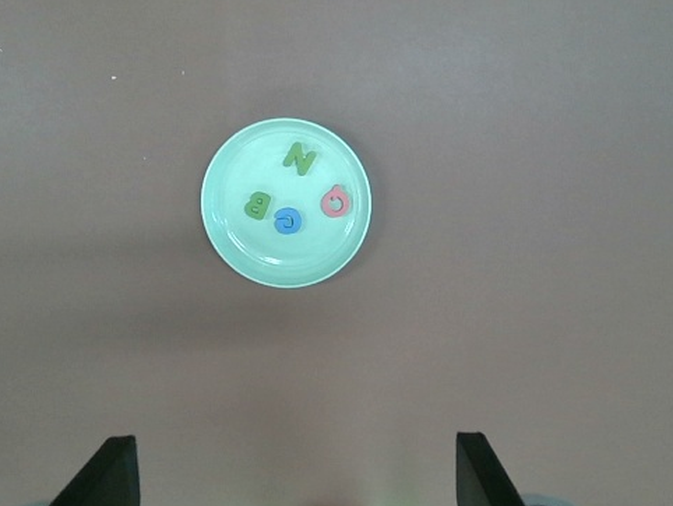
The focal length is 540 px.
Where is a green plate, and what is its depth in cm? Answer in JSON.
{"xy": [288, 208], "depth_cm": 65.2}
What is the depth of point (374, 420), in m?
0.708
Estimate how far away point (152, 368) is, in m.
0.698
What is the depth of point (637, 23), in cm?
61.0
